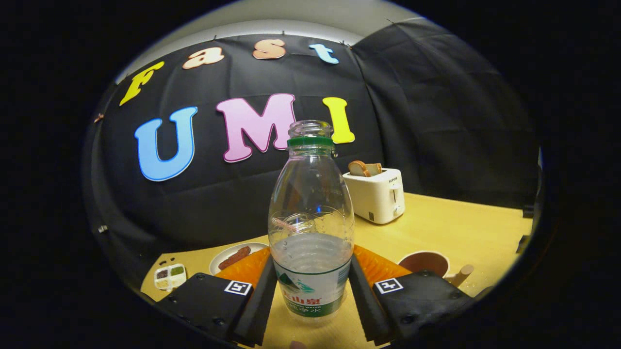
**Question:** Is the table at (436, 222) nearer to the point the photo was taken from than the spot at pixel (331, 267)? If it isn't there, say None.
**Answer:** no

